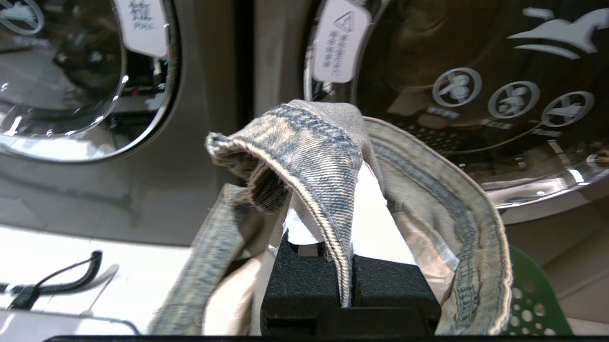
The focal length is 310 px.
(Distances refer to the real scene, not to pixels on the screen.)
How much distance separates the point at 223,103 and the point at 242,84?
0.142ft

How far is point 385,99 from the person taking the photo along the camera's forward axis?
41.0 centimetres

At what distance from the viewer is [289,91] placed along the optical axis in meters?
0.421

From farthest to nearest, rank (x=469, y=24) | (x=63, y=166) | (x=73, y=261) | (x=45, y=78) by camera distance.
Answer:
(x=73, y=261)
(x=63, y=166)
(x=45, y=78)
(x=469, y=24)

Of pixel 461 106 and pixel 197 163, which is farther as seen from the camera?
pixel 197 163

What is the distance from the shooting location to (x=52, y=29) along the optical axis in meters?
0.399

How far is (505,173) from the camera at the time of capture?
0.489 m

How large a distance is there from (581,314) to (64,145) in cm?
119.7

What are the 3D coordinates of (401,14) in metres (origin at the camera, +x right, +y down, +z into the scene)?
(0.104, -0.172, 0.335)

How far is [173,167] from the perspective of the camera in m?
0.570

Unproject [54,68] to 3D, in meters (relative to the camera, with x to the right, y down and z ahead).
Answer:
(-0.358, -0.148, 0.436)

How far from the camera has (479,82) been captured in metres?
0.385

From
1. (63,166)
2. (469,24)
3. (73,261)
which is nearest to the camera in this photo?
(469,24)

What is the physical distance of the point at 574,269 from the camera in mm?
662

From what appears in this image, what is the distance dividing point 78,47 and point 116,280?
522 mm

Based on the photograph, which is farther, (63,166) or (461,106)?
(63,166)

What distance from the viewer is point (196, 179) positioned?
595 millimetres

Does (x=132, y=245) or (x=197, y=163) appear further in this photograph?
(x=132, y=245)

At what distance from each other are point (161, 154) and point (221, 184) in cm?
12.3

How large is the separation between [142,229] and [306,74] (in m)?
0.564

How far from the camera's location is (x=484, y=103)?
1.323ft

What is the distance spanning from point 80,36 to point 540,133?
640 mm

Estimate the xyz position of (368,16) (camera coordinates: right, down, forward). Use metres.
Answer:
(0.068, -0.170, 0.335)
